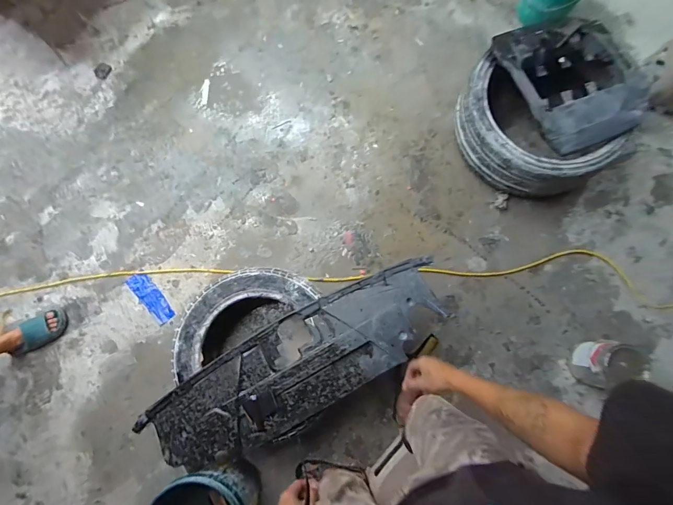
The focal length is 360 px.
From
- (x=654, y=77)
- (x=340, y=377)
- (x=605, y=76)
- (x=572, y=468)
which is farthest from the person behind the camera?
(x=654, y=77)

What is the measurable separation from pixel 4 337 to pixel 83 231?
1.597ft

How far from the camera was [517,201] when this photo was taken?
4.882 ft

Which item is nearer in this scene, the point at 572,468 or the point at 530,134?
the point at 572,468

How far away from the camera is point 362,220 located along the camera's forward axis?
5.095 feet

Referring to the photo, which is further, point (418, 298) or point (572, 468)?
point (418, 298)

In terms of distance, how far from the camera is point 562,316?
1.46 meters

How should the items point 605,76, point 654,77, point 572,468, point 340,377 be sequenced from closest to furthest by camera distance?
point 572,468, point 340,377, point 605,76, point 654,77

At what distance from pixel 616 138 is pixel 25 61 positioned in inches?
102.85

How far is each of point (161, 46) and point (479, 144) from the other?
1.52 m

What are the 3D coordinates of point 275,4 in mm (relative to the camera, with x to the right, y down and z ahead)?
(-279, -1134, 1672)

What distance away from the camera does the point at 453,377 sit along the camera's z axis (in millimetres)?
642

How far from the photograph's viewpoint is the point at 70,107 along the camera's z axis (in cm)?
166.0

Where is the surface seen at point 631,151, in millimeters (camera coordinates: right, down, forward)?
(1233, -421, 1525)

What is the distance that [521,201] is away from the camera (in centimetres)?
148.6

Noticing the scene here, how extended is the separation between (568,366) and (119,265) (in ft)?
6.08

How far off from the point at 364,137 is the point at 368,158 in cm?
9.9

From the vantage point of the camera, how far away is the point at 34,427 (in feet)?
4.69

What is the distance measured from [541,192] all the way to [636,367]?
0.70 meters

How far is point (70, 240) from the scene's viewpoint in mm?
1548

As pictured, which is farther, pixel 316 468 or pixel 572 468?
pixel 316 468

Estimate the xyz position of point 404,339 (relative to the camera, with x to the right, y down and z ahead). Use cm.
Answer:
(22.4, 28.9, 121.0)

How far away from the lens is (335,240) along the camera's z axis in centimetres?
152.2
